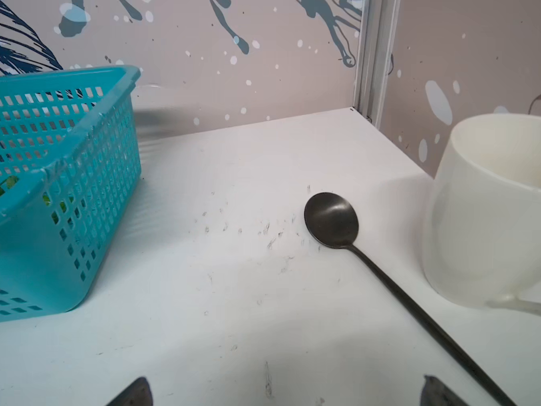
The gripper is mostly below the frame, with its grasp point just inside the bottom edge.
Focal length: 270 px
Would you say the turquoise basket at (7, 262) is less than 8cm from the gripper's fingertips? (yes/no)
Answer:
no
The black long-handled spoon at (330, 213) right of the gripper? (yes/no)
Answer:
yes
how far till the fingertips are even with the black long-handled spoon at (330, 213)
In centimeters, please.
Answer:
Estimated 17.1cm.
